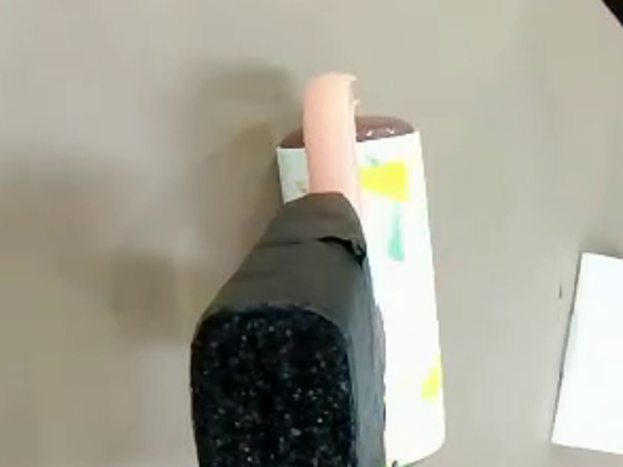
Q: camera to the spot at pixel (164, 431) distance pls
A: The spot at pixel (164, 431) sits 0.211 meters from the camera.
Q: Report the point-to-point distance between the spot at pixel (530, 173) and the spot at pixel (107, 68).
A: In the real scene, the spot at pixel (530, 173) and the spot at pixel (107, 68) are separated by 0.220 meters, point to point.
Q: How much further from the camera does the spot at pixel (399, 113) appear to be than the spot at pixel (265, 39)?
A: The range offset of the spot at pixel (399, 113) beyond the spot at pixel (265, 39) is 0.047 meters.
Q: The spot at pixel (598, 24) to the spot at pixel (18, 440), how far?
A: Measured in 3D, the distance from the spot at pixel (598, 24) to the spot at pixel (18, 440) is 0.370 meters.
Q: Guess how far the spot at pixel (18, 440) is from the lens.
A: The camera is separated from the spot at pixel (18, 440) by 0.179 meters.
